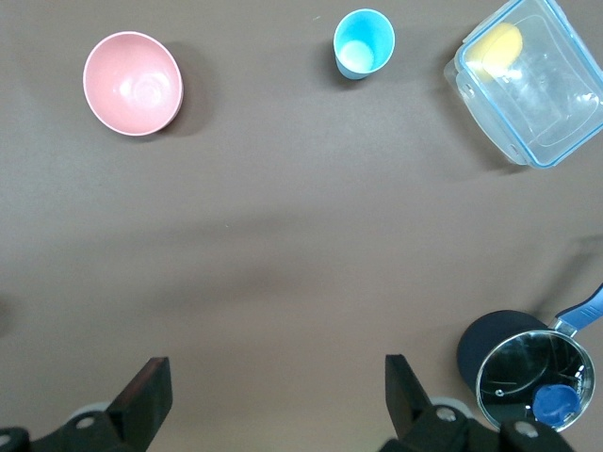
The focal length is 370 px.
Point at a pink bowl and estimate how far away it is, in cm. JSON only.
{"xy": [133, 79], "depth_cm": 52.3}
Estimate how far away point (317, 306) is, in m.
0.596
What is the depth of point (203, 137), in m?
0.551
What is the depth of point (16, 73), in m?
0.538
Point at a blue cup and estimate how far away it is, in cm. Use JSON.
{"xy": [365, 38], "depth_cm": 50.6}
